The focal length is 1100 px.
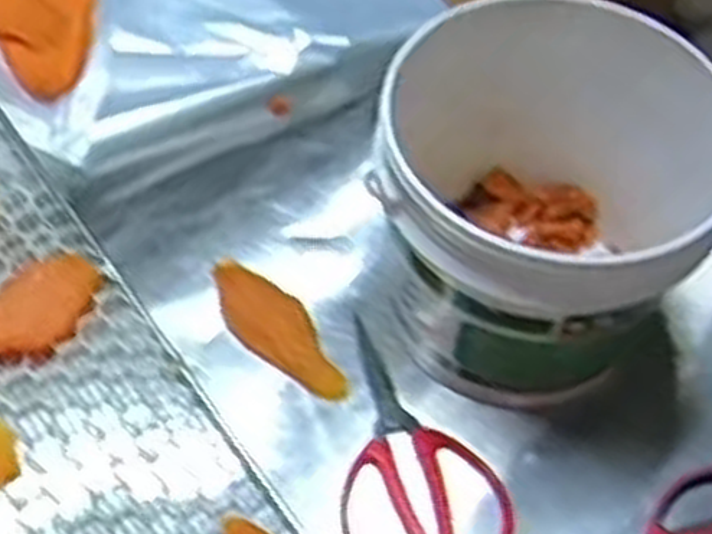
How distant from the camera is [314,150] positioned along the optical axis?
2.634ft

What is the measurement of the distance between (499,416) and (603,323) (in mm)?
115

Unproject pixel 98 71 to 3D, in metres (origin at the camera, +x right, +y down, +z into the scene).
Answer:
(-0.195, -0.149, 0.830)

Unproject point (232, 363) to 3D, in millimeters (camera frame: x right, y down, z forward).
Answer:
(-79, 62, 703)

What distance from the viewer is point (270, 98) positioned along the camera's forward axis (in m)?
0.82

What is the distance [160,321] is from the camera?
0.71 metres

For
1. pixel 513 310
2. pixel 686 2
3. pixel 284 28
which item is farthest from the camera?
pixel 686 2

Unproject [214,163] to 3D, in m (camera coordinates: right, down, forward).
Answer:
(-0.102, -0.075, 0.793)

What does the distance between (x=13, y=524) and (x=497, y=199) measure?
37.8cm

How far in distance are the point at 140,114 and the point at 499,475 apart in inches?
14.43

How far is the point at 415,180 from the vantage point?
57.4 centimetres

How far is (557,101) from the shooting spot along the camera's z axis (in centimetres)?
70.7

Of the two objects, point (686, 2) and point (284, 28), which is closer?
point (284, 28)

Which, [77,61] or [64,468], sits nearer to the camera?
[64,468]

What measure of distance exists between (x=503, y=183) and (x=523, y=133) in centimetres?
4.2

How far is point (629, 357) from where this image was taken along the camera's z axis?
2.324ft

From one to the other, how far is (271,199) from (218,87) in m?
0.10

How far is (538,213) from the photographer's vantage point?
0.76 metres

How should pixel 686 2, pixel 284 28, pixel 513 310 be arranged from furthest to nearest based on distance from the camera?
pixel 686 2 > pixel 284 28 > pixel 513 310

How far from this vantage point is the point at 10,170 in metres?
0.76

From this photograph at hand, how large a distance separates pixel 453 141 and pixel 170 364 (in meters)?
0.24

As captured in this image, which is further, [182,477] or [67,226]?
[67,226]

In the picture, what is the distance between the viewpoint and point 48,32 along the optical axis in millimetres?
834
